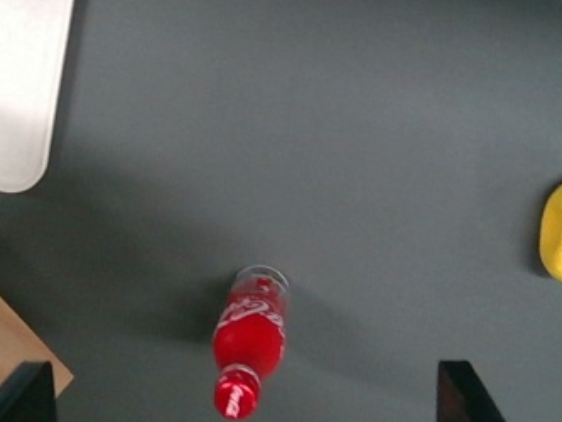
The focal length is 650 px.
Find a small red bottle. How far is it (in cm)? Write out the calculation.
Pixel: (250, 336)
Edges: (213, 340), (284, 344)
Apparent size = sqrt((284 - 213)**2 + (344 - 340)**2) = 71 px
Real size ~ 5.2 cm
Distance = focal length * real size / apparent size = 650 * 5.2 / 71 = 47.6 cm
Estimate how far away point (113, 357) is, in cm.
60.9
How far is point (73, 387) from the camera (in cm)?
61.6
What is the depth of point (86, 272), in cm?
59.8
